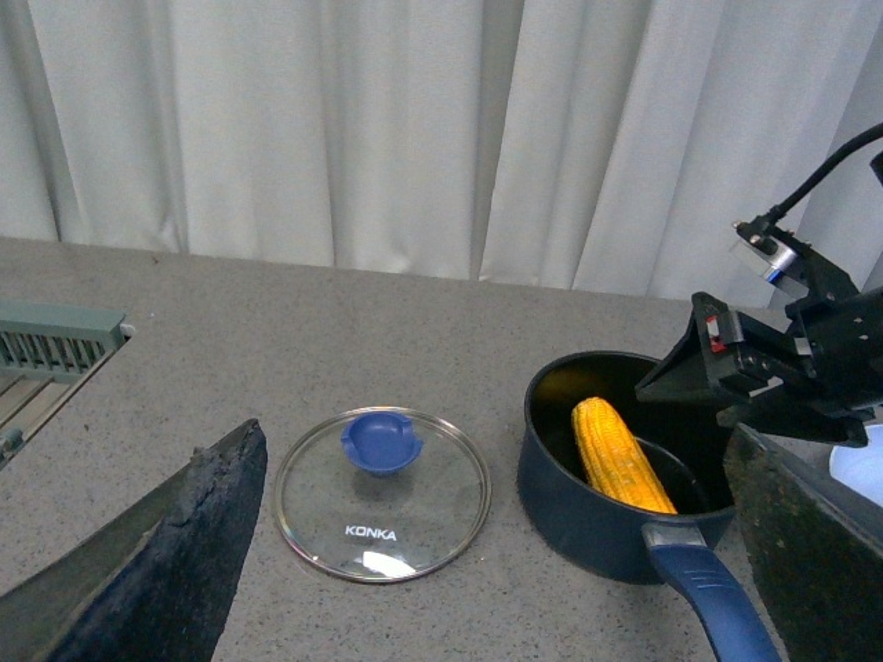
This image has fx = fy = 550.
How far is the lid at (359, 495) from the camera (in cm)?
42.7
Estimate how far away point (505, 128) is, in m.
0.619
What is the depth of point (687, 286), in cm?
72.8
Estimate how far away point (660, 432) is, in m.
0.475
